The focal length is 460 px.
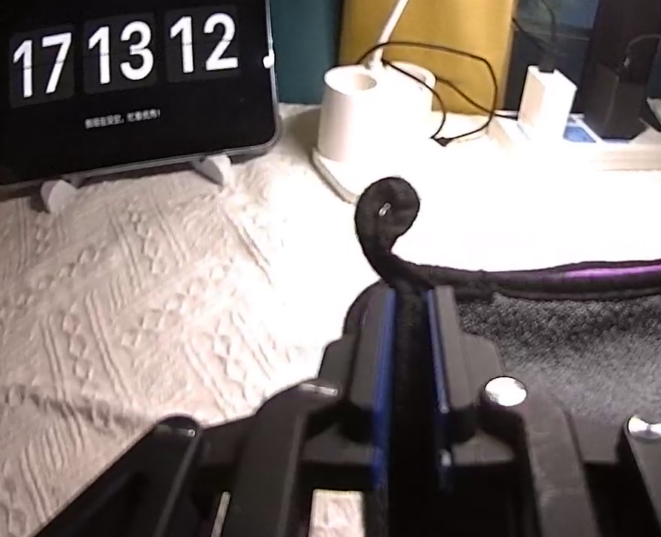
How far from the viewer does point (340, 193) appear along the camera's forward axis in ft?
1.11

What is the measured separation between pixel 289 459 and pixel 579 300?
0.350ft

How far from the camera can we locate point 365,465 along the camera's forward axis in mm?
73

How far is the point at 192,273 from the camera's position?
0.28 metres

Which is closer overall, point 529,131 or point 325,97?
point 325,97

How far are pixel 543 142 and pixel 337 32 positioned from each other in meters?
0.21

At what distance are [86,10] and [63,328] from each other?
24.2 centimetres

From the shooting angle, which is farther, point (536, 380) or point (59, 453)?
point (59, 453)

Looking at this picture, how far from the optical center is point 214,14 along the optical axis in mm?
321

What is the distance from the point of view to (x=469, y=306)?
0.14 meters

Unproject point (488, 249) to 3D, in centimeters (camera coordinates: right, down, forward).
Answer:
(10.4, -1.1, 29.4)

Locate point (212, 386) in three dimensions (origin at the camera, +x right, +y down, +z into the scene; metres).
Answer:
(-0.059, 0.060, 0.220)

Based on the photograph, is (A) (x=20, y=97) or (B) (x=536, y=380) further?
(A) (x=20, y=97)

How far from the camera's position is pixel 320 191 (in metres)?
0.34

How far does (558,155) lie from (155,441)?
389 mm

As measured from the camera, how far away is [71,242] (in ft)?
0.94

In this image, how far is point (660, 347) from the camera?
0.12 m
